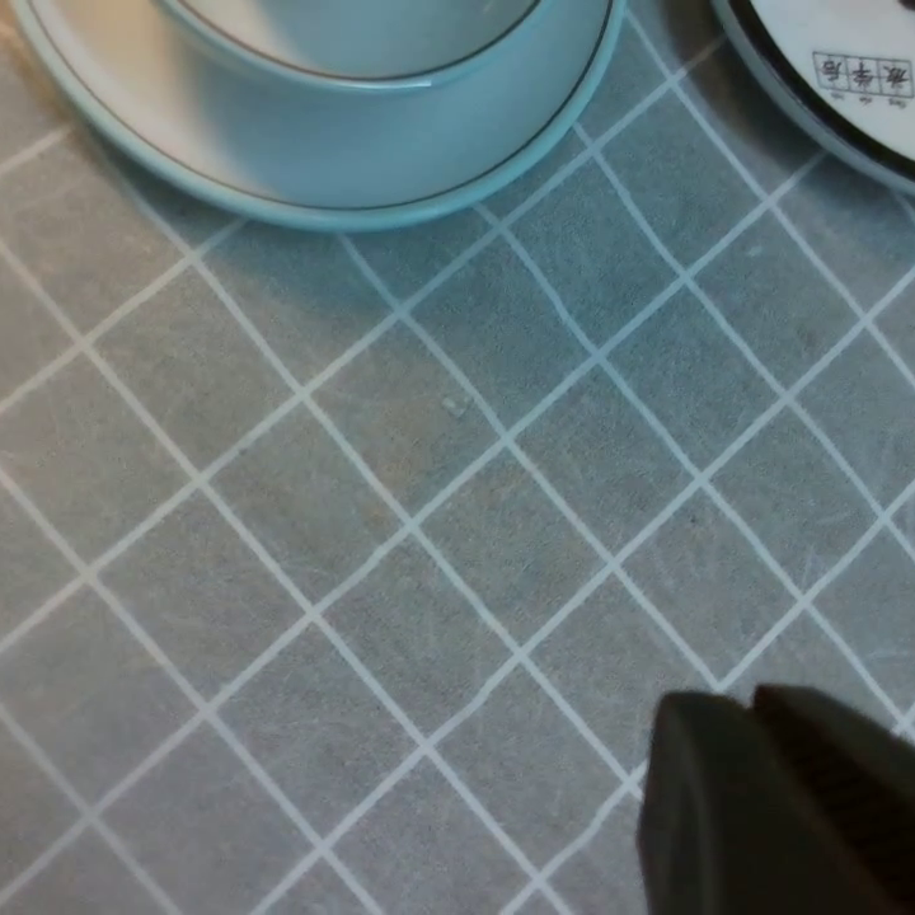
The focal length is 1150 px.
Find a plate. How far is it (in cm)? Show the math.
Position in the image: (319, 160)
Endpoints: (84, 115), (576, 115)
Apparent size = 576 − 84 = 492 px
True size ≈ 13.7 cm
Depth = focal length × true size / apparent size = 1150 × 13.7 / 492 = 32.0 cm
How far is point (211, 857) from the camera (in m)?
0.30
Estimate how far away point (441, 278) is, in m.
0.34
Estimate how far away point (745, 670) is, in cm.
34.3
